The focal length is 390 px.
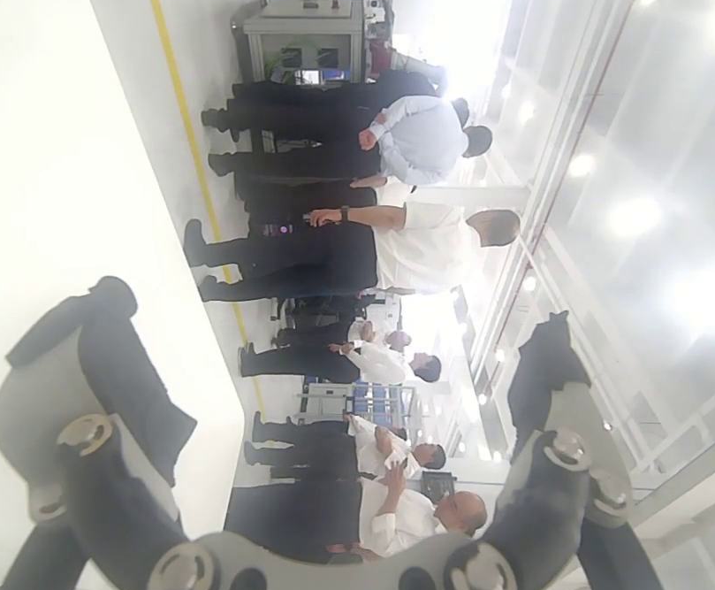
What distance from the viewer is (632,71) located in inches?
152.05

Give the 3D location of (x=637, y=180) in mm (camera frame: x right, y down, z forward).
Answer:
(2629, -1072, 3876)

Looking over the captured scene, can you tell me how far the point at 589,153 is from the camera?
14.614 ft

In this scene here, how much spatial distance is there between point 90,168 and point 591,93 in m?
5.08

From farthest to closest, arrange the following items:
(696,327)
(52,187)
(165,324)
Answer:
(696,327)
(165,324)
(52,187)

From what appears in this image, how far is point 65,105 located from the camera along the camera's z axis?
0.36m

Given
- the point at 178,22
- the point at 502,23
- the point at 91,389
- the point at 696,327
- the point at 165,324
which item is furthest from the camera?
the point at 502,23

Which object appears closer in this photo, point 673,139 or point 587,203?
point 673,139

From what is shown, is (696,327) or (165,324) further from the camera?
(696,327)

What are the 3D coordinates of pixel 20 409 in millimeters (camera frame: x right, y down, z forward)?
(-70, 24, 78)

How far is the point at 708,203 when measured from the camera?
127.65 inches

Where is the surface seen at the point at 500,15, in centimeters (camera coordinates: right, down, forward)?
(182.4, -358.3, 530.0)

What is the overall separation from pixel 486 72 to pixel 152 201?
623.8cm

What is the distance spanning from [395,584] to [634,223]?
4761mm

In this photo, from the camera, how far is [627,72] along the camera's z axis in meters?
3.92

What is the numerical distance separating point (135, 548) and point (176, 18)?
2595mm

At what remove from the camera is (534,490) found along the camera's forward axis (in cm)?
7.7

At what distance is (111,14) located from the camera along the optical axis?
1.53 metres

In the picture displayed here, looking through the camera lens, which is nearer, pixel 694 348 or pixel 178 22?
pixel 178 22

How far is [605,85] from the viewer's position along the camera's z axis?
4.19m

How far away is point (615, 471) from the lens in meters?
0.09

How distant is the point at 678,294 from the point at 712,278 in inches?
12.54

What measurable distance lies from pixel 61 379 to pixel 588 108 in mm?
5306
